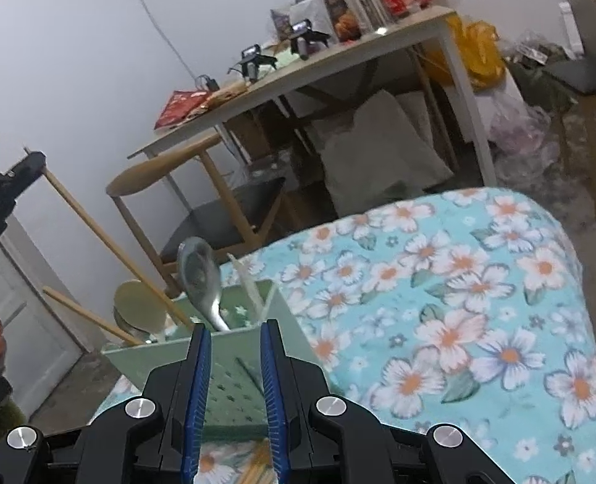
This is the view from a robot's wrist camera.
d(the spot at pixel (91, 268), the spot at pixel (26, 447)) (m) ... 1.8
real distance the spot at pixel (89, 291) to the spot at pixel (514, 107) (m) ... 2.0
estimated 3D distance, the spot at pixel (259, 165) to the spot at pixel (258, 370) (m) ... 1.3
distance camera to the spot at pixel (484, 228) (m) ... 0.4
